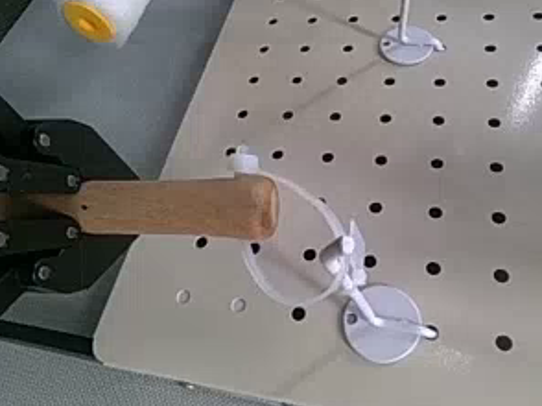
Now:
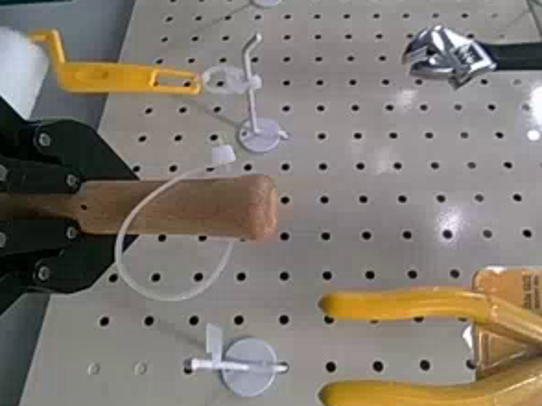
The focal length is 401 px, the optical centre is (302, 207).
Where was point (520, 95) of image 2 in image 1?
out of view
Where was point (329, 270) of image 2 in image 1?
[501, 211]
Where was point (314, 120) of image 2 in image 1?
[479, 31]
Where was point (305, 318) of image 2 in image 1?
[464, 271]
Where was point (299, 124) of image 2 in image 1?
[458, 36]
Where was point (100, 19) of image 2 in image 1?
out of view
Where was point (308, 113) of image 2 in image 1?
[471, 23]
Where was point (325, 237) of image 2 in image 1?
[495, 168]
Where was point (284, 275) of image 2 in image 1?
[436, 212]
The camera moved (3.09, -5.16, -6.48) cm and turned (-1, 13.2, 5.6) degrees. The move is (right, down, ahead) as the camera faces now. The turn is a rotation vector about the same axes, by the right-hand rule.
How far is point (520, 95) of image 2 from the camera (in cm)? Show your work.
Same point in image 1: out of view, so can't triangulate
Depth ≈ 34.1 cm
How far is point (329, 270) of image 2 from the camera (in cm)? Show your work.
Same point in image 1: (501, 211)
Lens distortion: small
With the camera's turn undone = (501, 211) rotated by (1, -13.2, -5.6) degrees = (395, 190)
Shift in y = 190 - 270 = -80 px
Pixels from centre = 190 - 207 = -17 px
Depth = (focal length · move down - pixels from centre · move ahead) / shift = (401 · (-5.16) - (-17) · (-6.48)) / (-80) = (-2069.16 - 110.16) / (-80) = -2179.32 / (-80) = 27.2 cm
